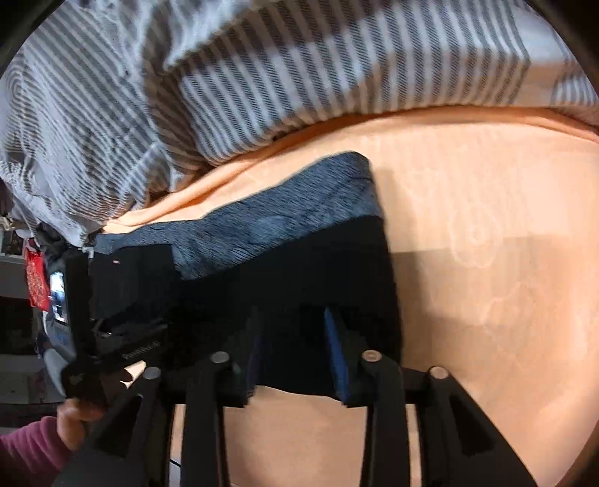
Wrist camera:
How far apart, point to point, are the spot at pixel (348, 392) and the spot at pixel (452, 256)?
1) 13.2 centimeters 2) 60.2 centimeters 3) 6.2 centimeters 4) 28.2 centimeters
1
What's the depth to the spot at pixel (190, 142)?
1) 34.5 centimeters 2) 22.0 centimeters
2
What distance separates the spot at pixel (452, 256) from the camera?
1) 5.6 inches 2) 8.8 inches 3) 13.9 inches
1
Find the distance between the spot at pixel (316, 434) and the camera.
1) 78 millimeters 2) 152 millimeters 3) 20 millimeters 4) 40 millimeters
2
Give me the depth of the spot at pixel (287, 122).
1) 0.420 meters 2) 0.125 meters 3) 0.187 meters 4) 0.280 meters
3
